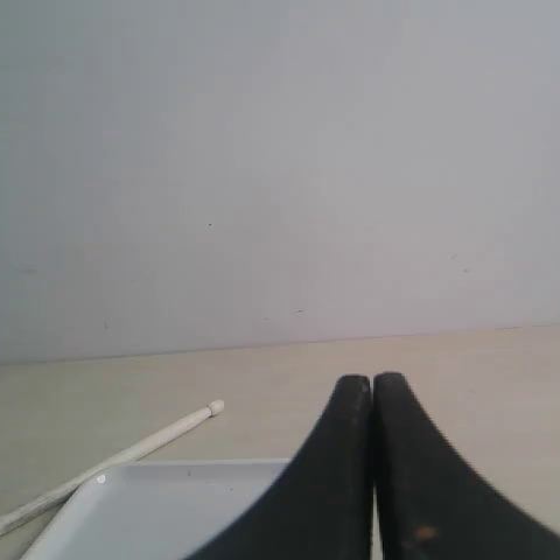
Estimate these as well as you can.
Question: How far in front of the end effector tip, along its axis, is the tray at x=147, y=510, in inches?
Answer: It's 10.0 inches.

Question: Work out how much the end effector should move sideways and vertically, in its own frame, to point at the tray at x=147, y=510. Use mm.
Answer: Shift 165 millimeters left and 265 millimeters down.

